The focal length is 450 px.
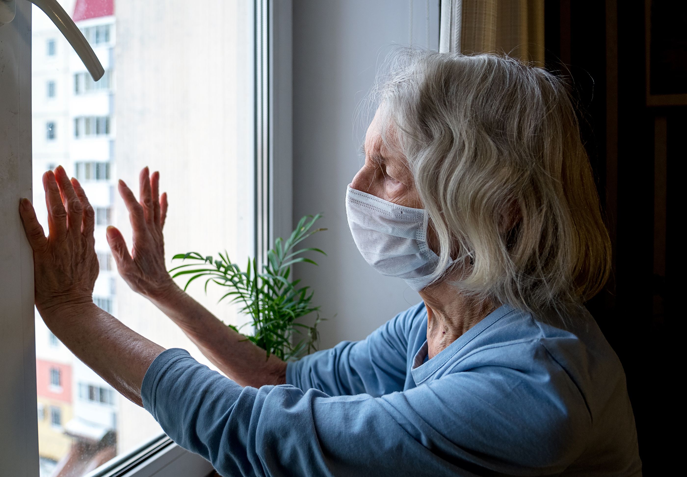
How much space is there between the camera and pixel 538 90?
776 mm

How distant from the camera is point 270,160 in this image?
4.38 feet

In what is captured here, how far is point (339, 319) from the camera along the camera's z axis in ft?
4.66

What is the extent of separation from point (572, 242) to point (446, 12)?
66 cm

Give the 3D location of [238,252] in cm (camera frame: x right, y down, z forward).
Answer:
(-31, 4, 134)

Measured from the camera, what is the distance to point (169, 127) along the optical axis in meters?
1.09

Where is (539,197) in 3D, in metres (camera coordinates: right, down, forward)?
(0.32, -0.07, 0.75)

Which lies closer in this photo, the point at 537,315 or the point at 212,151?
the point at 537,315

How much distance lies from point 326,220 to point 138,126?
23.7 inches

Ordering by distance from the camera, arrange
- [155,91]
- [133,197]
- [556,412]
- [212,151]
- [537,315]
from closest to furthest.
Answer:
[556,412], [537,315], [133,197], [155,91], [212,151]

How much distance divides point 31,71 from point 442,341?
2.69 feet

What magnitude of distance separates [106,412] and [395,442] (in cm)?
66

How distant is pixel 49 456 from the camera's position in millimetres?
799

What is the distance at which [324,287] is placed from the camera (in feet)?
4.67

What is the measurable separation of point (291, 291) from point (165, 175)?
45 cm

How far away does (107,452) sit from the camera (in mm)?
924

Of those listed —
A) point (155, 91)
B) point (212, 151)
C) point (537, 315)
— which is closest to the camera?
point (537, 315)

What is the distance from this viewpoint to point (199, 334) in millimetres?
993

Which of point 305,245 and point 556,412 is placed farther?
point 305,245

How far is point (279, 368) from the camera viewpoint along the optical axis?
1110 mm

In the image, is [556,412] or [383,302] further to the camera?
[383,302]

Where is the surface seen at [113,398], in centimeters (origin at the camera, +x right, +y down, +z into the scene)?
(-49, 34, 97)

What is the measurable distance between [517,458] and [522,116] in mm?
519
